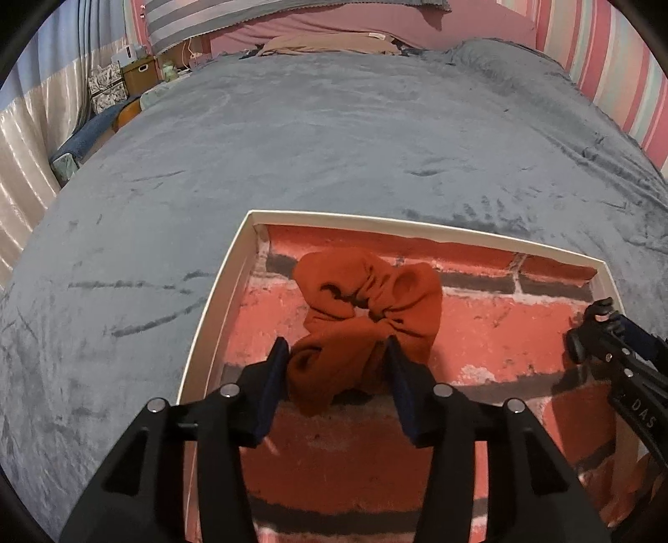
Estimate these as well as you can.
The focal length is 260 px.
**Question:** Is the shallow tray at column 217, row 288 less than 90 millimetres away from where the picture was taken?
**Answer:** No.

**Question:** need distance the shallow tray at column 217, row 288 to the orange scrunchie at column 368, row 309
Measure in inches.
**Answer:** 3.3 inches.

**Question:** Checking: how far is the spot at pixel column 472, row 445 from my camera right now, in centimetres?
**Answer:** 5.0 centimetres.

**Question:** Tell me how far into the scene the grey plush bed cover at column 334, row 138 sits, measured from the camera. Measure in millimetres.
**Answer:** 285 millimetres.

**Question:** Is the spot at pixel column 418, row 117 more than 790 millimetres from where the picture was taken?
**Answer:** No.

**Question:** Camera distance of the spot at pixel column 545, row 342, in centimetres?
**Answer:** 14.1 centimetres.

